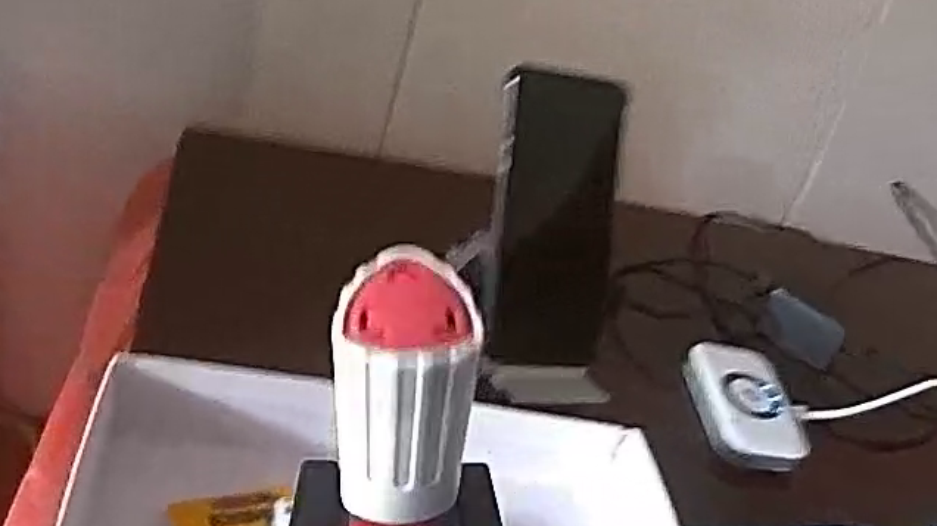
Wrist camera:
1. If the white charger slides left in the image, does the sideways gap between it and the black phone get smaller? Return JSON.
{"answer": "yes"}
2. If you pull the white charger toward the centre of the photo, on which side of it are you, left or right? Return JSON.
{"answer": "left"}
